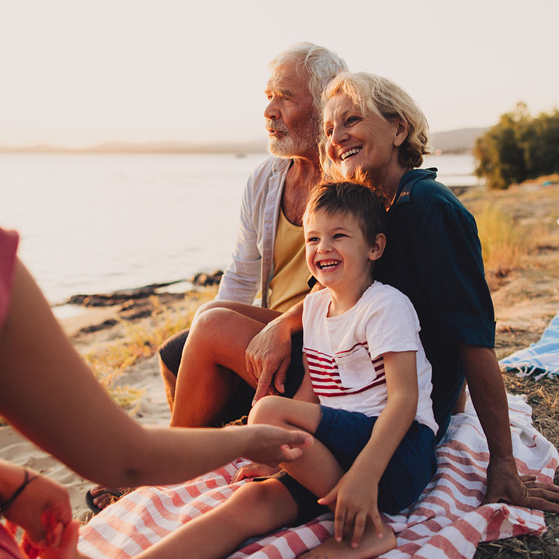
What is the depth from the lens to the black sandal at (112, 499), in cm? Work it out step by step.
Edge pixels: (92, 514), (133, 488)
Real size across the view ≈ 21.4 cm
Size in the image = √((133 - 92)² + (514 - 488)²) = 49 px
Focal length ≈ 580 px
Depth = focal length × real size / size in the image = 580 × 21.4 / 49 = 253.3 cm
